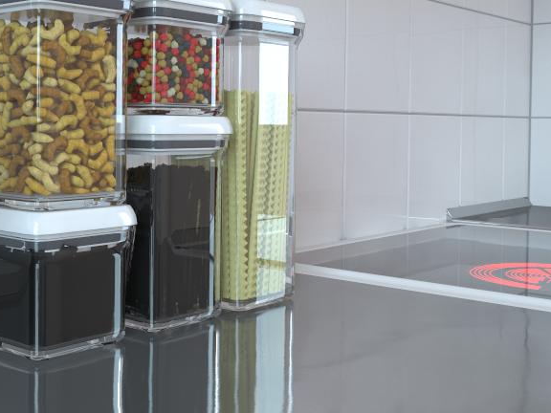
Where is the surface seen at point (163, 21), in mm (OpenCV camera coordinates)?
(-82, -136, 611)

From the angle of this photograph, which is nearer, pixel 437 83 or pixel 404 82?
pixel 404 82

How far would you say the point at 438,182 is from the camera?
145 centimetres

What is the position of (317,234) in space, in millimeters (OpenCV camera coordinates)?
(56, 38, 1172)

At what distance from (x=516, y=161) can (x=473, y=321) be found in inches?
42.1

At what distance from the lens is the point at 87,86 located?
0.56 meters

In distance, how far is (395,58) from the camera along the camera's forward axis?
1.31 m

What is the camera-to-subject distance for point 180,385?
512 mm

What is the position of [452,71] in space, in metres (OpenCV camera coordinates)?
(0.30, -0.23, 1.47)

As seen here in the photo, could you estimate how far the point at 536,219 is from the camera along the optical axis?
4.91 feet

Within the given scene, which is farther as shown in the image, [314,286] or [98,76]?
[314,286]

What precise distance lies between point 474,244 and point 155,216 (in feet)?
2.15

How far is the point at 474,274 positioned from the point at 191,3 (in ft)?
1.54

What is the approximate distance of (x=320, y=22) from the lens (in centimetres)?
115

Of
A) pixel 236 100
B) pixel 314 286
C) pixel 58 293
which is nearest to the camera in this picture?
pixel 58 293

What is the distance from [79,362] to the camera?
550 millimetres

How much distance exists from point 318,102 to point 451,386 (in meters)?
0.67

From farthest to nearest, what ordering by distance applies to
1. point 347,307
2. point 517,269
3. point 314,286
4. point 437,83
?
point 437,83, point 517,269, point 314,286, point 347,307

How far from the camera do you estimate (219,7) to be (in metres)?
0.65

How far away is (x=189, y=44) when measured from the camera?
637mm

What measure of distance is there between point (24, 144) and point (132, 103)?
112 millimetres

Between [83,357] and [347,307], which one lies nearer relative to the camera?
[83,357]

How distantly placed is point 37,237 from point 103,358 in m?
0.09
